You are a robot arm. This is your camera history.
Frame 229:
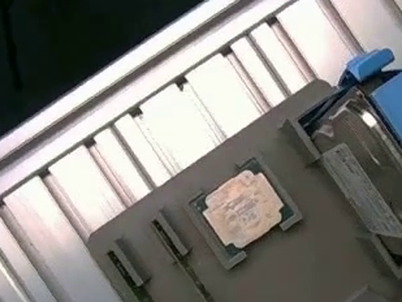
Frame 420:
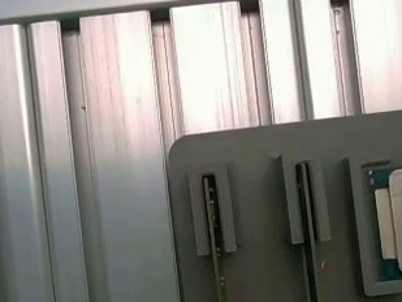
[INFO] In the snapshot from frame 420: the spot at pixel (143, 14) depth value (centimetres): 23.6
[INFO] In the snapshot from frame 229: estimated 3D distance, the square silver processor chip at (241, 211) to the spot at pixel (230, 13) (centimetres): 14.7
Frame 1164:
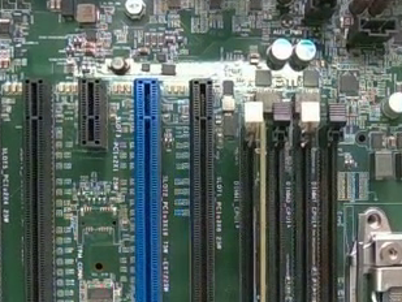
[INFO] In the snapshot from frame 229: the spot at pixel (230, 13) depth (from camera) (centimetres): 38.7
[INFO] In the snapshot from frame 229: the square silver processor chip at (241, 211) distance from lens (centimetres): 34.6
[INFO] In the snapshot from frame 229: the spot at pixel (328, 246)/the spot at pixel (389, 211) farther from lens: spot at pixel (328, 246)
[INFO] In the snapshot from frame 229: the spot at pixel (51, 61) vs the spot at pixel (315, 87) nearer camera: spot at pixel (315, 87)
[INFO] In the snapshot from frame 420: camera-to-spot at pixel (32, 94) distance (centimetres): 23.5
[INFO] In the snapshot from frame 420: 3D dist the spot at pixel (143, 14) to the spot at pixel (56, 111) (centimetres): 5.7
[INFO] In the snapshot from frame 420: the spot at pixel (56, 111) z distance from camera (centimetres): 23.3
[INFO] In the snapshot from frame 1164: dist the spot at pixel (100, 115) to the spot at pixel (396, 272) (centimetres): 12.7
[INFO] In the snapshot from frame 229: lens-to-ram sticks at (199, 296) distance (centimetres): 35.2
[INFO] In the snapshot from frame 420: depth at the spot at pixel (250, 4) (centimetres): 23.7
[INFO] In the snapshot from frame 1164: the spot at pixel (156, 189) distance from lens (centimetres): 19.4
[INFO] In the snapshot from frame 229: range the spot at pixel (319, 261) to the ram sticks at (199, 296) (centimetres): 8.8
